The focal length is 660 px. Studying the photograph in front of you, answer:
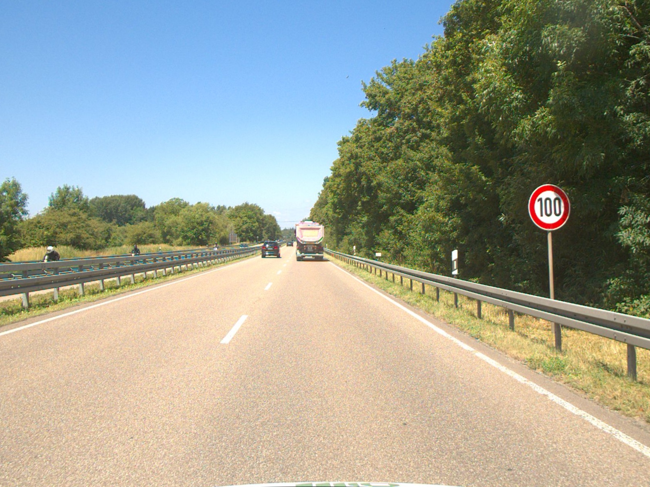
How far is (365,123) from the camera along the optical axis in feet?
162

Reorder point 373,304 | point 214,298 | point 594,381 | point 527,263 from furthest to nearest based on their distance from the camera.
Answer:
1. point 214,298
2. point 373,304
3. point 527,263
4. point 594,381

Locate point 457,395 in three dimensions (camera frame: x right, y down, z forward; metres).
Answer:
(1.34, 1.47, 6.70)

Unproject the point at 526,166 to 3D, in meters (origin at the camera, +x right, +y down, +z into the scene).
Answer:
(4.10, -1.51, 13.44)

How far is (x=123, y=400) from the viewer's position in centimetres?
629

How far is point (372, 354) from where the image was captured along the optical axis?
9.07 meters

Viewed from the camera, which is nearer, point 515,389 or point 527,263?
point 515,389

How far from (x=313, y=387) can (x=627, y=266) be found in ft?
27.2

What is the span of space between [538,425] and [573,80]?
9.20 m

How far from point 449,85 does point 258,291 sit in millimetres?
8702

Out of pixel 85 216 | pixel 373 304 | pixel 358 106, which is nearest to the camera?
pixel 373 304

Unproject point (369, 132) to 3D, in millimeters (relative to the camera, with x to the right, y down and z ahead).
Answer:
(3454, -8245, 50974)

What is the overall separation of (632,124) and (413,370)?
20.1ft

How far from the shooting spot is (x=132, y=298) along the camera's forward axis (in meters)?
17.9

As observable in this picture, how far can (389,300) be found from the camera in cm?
1800

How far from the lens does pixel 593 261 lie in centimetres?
1364

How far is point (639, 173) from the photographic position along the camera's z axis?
1246 cm

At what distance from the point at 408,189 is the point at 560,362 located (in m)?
29.7

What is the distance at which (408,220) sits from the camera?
35112 mm

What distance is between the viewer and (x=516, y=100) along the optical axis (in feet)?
40.7

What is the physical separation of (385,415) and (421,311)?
9698mm

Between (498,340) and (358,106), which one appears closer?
(498,340)
